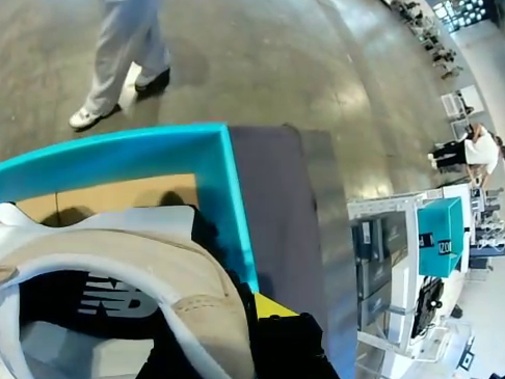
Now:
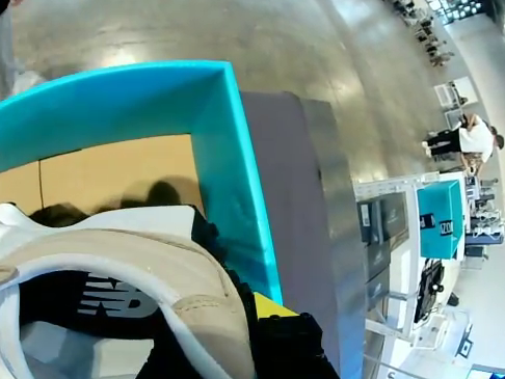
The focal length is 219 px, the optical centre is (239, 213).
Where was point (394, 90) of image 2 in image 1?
[400, 103]
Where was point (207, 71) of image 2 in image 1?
[205, 133]
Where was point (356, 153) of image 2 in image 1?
[361, 167]
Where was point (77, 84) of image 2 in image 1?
[89, 146]
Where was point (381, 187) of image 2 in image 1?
[382, 206]
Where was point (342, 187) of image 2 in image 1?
[338, 215]
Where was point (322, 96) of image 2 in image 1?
[328, 111]
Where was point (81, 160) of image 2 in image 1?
[95, 196]
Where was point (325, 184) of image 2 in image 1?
[321, 214]
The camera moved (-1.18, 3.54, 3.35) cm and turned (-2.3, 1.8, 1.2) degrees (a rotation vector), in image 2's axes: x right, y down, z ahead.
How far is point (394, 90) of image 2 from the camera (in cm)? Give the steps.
In image 1: (400, 103)
Lens distortion: too large to triangulate
Depth ≈ 219.0 cm
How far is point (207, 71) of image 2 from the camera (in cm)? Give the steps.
In image 1: (205, 133)
Lens distortion: too large to triangulate
Depth ≈ 14.5 cm
